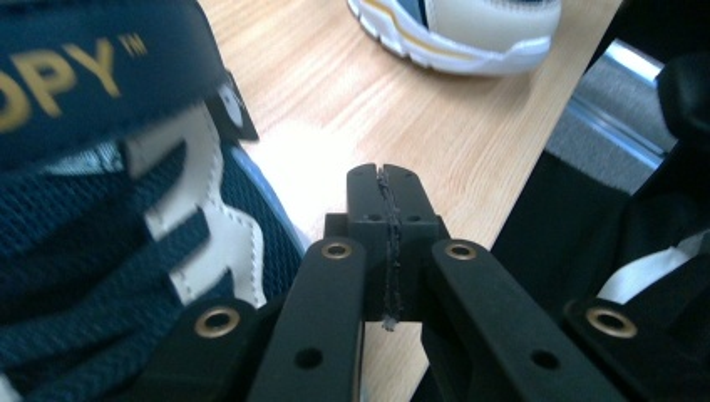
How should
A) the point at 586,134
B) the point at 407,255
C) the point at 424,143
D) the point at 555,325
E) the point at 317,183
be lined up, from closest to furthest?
the point at 555,325 → the point at 407,255 → the point at 317,183 → the point at 424,143 → the point at 586,134

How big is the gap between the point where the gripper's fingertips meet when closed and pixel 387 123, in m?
0.075

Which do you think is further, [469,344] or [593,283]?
[593,283]

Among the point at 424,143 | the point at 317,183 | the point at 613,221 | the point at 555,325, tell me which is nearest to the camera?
the point at 555,325

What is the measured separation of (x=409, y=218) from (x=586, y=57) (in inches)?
8.62

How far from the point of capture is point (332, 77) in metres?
0.180

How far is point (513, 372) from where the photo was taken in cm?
4.8

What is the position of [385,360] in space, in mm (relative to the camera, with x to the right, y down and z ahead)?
(11, 56, 127)

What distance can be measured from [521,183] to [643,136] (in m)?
1.375

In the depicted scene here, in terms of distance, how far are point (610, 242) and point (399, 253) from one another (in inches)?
8.99

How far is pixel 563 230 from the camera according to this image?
244 millimetres

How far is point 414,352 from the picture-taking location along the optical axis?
13.0 centimetres

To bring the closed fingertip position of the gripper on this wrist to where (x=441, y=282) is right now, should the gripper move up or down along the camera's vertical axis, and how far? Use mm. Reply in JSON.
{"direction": "down", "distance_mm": 20}

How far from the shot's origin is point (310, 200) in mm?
148

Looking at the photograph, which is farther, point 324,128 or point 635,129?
point 635,129

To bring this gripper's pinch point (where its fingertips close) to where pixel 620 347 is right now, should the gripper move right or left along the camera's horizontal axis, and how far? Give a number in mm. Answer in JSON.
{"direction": "right", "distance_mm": 34}

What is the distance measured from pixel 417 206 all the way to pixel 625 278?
0.670ft

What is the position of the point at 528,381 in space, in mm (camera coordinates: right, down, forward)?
(22, 23, 46)

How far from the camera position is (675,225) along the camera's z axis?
255mm

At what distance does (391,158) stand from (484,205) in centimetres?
4.7

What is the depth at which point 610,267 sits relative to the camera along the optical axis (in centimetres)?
23.3

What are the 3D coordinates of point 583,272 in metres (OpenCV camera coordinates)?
(0.145, 0.045, 0.229)

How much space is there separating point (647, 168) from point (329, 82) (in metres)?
1.347

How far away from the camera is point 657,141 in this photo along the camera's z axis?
1.206 meters

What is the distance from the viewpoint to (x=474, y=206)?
6.40 inches

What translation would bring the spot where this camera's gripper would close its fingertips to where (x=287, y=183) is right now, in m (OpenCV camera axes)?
(-0.032, -0.003, 0.041)

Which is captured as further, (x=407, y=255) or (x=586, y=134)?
(x=586, y=134)
